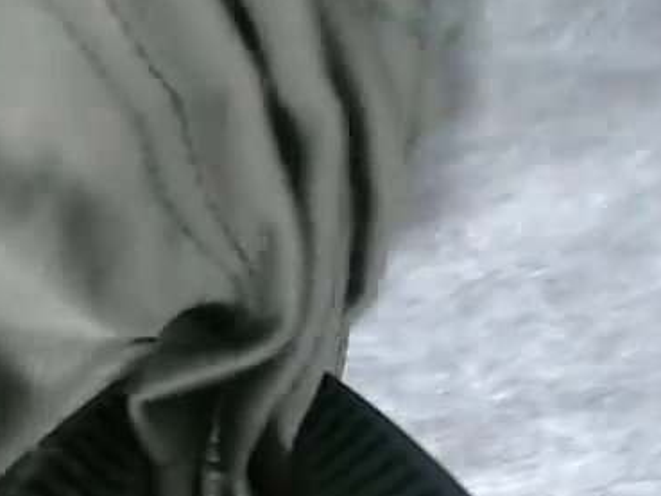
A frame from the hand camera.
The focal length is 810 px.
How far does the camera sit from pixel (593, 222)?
About 5.3 inches
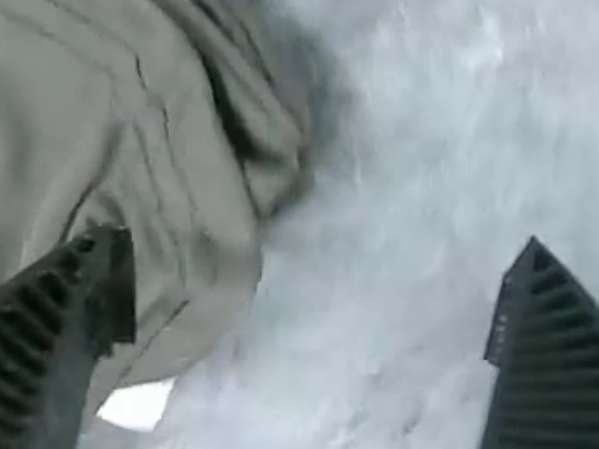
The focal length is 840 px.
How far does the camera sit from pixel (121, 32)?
About 6.8 inches
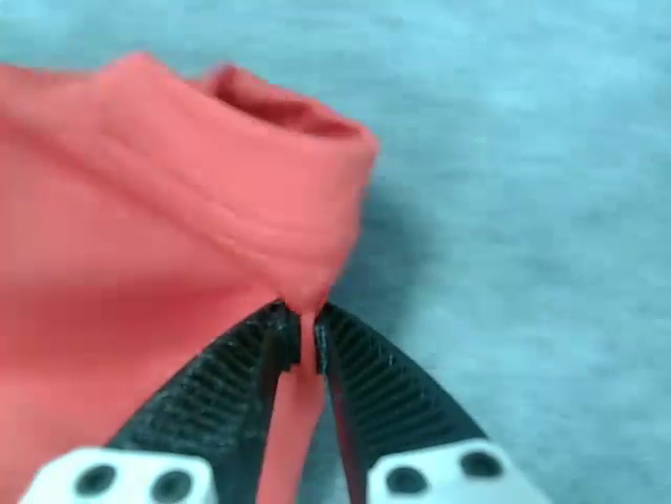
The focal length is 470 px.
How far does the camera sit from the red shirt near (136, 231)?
About 5.5 inches
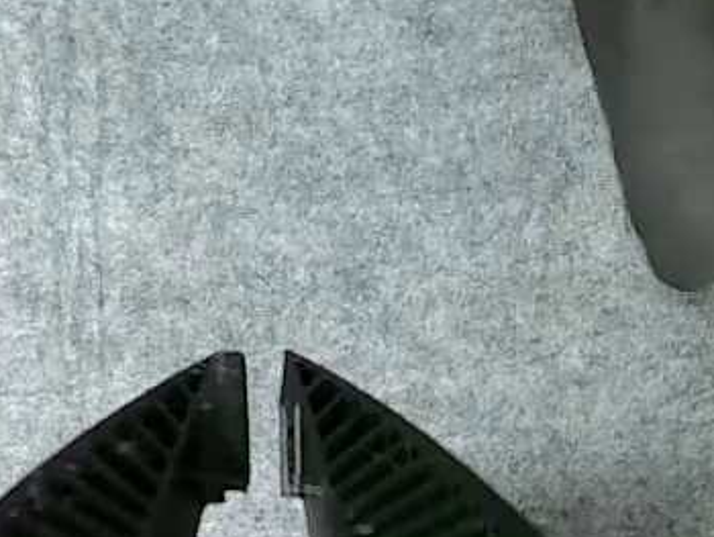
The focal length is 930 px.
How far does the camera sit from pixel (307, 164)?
About 9.6 inches
